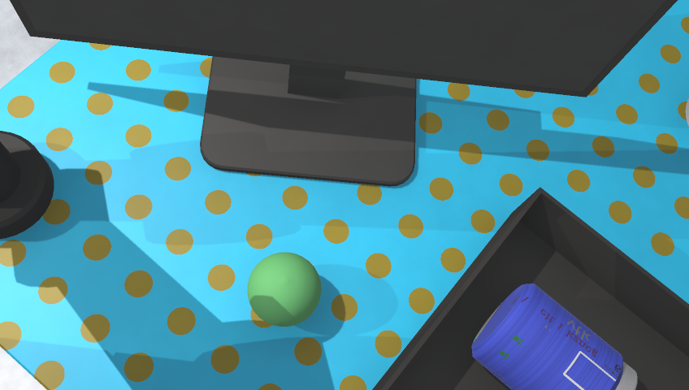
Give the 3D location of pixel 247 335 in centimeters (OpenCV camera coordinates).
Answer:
(-9.0, 13.1, 61.6)

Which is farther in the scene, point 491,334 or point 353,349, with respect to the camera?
point 353,349

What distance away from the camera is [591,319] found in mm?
657

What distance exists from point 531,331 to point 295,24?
1.071ft

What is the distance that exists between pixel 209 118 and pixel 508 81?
0.978 feet

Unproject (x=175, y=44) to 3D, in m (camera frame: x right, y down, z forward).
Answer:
(-0.154, -0.137, 0.603)

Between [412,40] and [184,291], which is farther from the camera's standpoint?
[184,291]

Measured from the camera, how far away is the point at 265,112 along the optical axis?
686mm

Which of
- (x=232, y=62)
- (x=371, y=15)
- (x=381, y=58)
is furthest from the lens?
(x=232, y=62)

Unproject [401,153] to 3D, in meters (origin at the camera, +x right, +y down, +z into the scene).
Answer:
(0.059, -0.042, 0.688)

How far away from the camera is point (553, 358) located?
553mm

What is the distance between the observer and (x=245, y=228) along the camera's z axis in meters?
0.651

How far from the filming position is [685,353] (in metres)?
0.655

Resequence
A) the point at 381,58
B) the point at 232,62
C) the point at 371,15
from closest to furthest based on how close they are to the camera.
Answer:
the point at 371,15 < the point at 381,58 < the point at 232,62

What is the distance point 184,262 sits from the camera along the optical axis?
633 mm

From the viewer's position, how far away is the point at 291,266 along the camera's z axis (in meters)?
0.578

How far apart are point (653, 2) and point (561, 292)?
0.951 ft

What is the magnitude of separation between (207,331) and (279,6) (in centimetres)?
29.7

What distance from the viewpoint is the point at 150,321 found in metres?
0.610

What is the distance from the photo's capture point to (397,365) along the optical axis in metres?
0.569

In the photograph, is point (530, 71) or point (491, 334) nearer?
point (491, 334)

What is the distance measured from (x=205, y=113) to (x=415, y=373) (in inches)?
12.97

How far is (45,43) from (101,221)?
1.107 metres
